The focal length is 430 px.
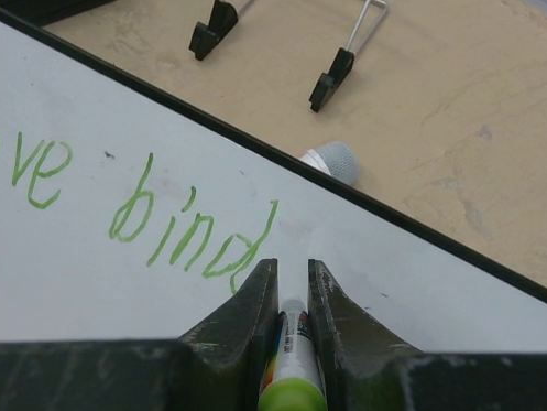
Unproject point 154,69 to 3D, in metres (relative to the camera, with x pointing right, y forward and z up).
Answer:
(-0.131, 0.489, 0.149)

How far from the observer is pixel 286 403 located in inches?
2.87

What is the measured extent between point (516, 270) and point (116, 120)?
13.13 inches

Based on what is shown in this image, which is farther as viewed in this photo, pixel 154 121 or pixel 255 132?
pixel 255 132

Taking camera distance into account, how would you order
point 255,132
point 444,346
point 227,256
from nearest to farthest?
point 444,346 < point 227,256 < point 255,132

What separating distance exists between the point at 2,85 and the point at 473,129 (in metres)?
0.390

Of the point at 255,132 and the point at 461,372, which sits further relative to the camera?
the point at 255,132

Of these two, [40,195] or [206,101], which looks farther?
[206,101]

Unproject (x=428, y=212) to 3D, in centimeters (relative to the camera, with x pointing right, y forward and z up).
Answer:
(14.2, 38.9, -0.6)

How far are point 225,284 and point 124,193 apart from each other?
0.076 meters

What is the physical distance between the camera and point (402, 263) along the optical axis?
0.226 m

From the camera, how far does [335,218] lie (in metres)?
0.233

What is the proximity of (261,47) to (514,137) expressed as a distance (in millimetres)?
283

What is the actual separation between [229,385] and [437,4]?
21.50 inches

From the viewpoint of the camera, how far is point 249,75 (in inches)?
18.65

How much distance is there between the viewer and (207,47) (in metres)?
0.479

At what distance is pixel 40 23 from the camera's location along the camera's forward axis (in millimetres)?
527

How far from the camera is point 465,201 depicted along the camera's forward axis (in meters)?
0.389

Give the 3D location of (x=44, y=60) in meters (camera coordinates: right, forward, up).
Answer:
(-0.128, 0.250, 0.081)

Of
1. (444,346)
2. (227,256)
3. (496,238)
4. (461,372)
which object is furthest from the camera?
(496,238)

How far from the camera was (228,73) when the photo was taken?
0.477m

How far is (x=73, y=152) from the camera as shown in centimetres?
25.0

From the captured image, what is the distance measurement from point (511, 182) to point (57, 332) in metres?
0.386
